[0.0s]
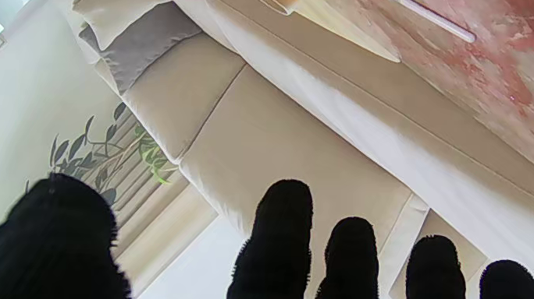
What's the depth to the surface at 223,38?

827 mm

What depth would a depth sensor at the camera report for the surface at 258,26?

811 mm

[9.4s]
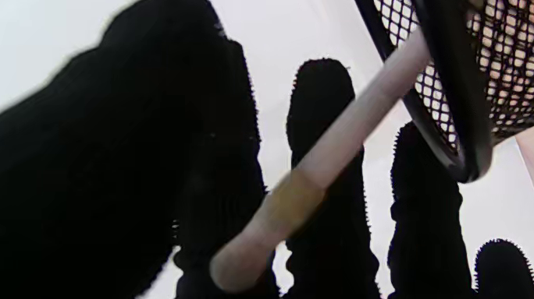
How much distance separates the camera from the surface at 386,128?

393 mm

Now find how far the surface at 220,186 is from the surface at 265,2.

280 mm

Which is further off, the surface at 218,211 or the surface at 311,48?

The surface at 311,48

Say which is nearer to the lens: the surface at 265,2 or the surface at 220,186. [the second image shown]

The surface at 220,186

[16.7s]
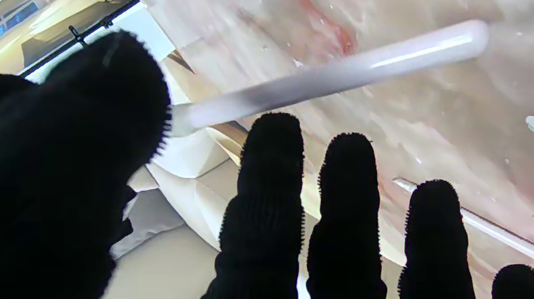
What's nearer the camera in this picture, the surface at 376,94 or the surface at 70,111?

The surface at 70,111

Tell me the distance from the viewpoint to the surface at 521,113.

176 mm

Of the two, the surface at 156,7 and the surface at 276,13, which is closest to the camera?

The surface at 276,13

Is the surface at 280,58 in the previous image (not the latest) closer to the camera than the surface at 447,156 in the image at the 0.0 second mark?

Yep

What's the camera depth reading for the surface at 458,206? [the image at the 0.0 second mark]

525 mm

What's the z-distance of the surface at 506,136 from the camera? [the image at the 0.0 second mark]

501 mm

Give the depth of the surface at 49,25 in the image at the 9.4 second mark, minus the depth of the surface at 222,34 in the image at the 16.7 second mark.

-124 mm

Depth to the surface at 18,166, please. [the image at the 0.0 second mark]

916 mm

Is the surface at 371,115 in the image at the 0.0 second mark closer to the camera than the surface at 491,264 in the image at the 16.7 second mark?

Nope

